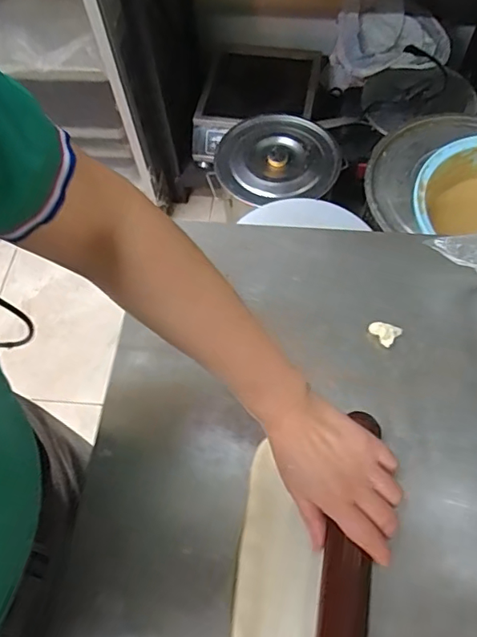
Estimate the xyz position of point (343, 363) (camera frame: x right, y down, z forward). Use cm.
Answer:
(11.1, 4.6, 53.1)

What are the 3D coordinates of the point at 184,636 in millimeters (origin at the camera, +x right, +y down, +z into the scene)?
(-43, 261, 435)

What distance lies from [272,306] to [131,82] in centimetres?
90.7

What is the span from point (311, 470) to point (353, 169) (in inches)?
49.35

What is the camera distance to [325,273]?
1.930 ft

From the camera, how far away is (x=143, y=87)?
1.279 m

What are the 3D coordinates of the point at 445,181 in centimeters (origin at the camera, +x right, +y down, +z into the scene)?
(45.4, -30.0, 107.6)

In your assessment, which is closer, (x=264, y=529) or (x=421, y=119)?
(x=264, y=529)

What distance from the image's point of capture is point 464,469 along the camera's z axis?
0.481 metres

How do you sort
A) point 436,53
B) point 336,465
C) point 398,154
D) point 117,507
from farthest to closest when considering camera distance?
point 436,53
point 398,154
point 117,507
point 336,465

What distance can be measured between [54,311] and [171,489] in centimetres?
119.2

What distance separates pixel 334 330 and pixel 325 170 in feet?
2.654

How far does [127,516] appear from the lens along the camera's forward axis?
19.09 inches

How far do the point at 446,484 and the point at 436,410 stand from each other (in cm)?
6.9

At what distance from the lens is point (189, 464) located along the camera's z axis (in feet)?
1.654

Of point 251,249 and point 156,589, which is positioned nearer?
point 156,589

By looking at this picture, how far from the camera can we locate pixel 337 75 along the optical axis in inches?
61.98

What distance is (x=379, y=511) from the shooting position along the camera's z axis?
415 mm

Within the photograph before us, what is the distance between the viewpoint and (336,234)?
612mm

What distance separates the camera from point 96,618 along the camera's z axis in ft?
1.442

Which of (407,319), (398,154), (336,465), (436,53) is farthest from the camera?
(436,53)

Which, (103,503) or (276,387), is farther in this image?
(103,503)

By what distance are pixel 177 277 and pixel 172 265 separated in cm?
1.1
